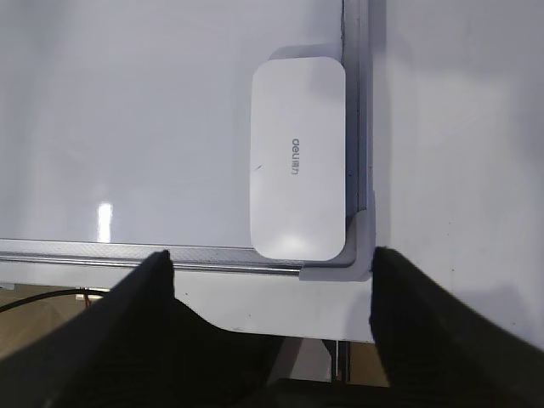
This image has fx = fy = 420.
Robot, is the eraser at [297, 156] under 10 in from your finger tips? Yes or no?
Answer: Yes.
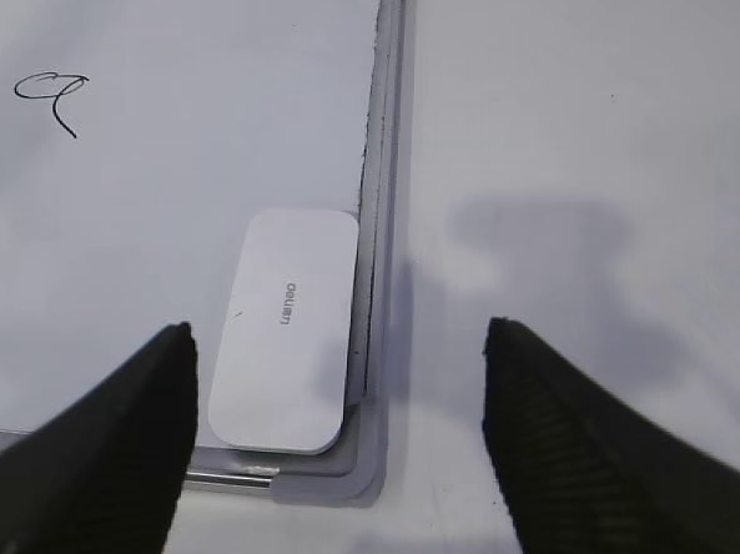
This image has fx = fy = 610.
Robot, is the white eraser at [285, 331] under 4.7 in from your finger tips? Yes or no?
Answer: No.
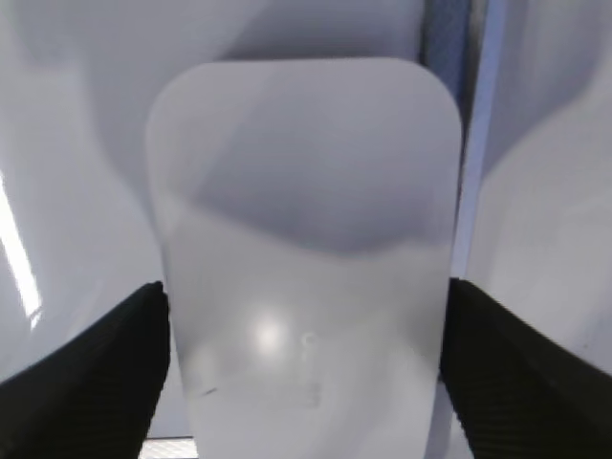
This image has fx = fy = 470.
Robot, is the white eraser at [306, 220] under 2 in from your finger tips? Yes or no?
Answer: Yes.
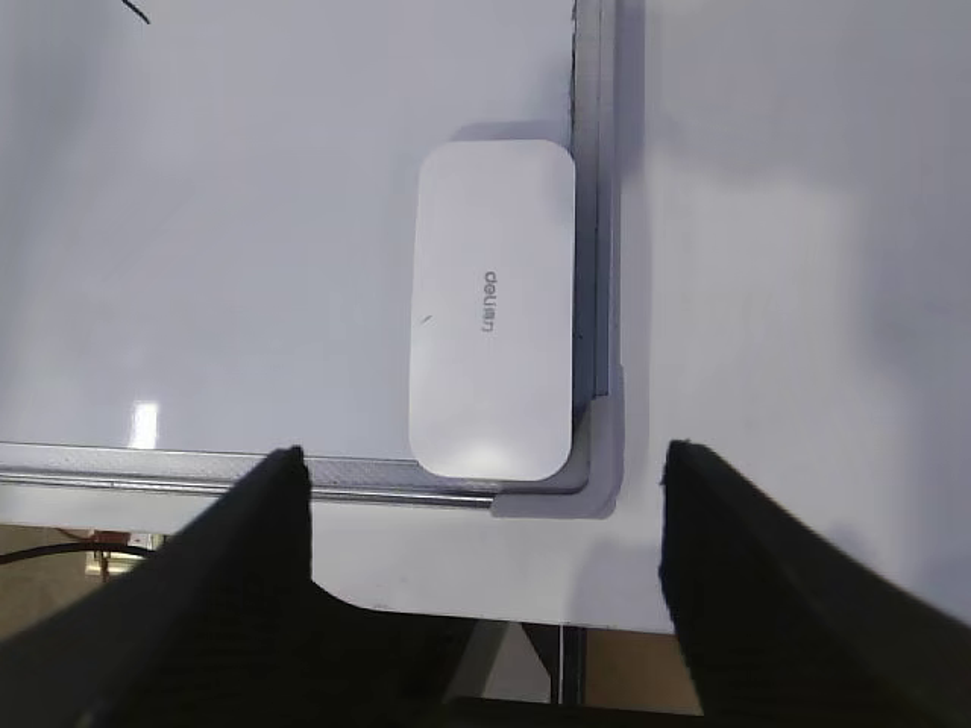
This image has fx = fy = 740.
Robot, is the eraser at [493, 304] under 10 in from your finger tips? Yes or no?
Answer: Yes.
